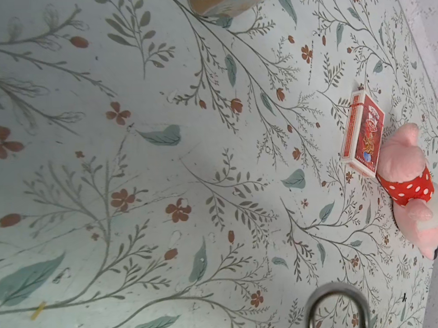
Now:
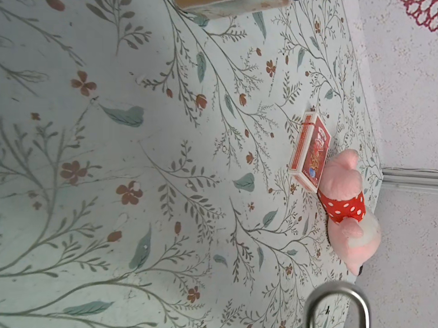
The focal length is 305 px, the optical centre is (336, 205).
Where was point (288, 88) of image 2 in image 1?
[329, 71]
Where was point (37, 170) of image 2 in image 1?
[90, 204]
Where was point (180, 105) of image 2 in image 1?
[215, 114]
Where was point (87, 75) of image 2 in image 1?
[120, 105]
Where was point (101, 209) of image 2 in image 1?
[154, 230]
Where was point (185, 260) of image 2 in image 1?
[243, 266]
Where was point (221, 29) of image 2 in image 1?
[247, 25]
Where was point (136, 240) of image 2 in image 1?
[192, 255]
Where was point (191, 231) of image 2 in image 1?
[245, 237]
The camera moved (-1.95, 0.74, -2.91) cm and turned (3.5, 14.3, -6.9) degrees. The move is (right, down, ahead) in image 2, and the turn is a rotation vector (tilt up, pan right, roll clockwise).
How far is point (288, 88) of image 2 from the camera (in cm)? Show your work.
Match in image 1: (329, 71)
Lens distortion: small, but non-square pixels can throw off triangulation
Estimated depth: about 37.8 cm
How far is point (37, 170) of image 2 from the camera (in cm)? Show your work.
Match in image 1: (90, 204)
Lens distortion: small
With the camera's turn undone = (90, 204) rotated by (-3.5, -14.3, 6.9) degrees = (-69, 181)
Parallax in x = -69 - 37 = -106 px
Pixels from centre = -69 - 336 = -405 px
Depth = (focal length * move right - pixels from centre * move ahead) / parallax = (305 * (-1.95) - (-405) * (-2.91)) / (-106) = (-594.75 - 1178.55) / (-106) = -1773.3 / (-106) = 16.7 cm
